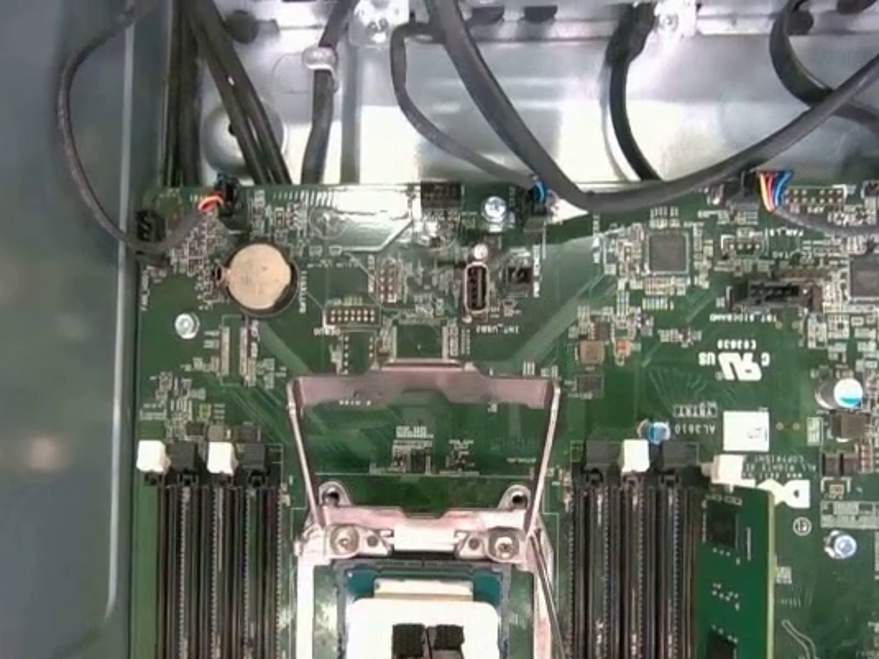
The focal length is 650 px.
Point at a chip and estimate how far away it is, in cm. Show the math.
Pixel: (871, 270)
Opposite edges: (869, 255), (869, 298)
Size in pixels = 298 - 255 = 43 px
Real size ~ 1.3 cm
Depth = focal length * real size / size in pixels = 650 * 1.3 / 43 = 19.7 cm
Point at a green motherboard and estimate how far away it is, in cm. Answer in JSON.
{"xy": [713, 354], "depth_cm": 19.1}
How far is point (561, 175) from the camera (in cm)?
16.9
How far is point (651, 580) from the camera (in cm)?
18.7
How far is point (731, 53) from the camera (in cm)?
20.8
